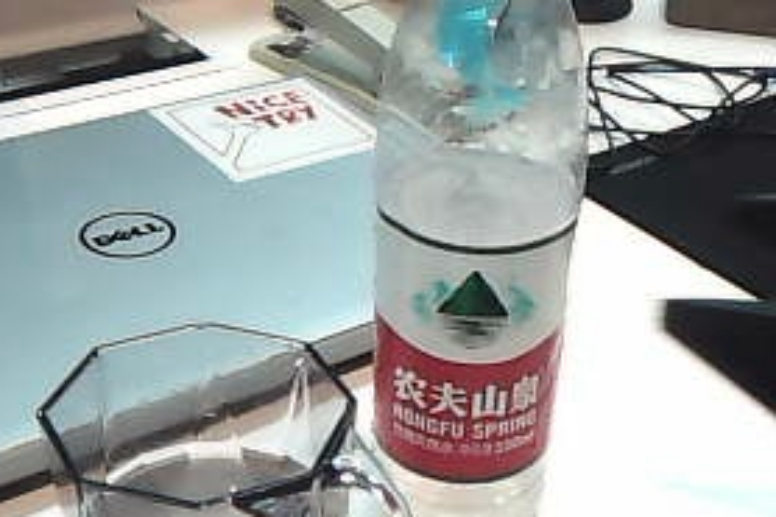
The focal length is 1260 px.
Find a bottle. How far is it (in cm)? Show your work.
Location: (484, 85)
Edges: (376, 195), (580, 198)
Size in pixels = √((580 − 376)² + (198 − 195)²) = 204 px
Physical size ≈ 6.0 cm
Distance from the camera = focal length × physical size ÷ size in pixels = 1260 × 6.0 ÷ 204 = 37.1 cm
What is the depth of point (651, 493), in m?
0.484
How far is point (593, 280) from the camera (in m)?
0.602
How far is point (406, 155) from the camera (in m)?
0.357
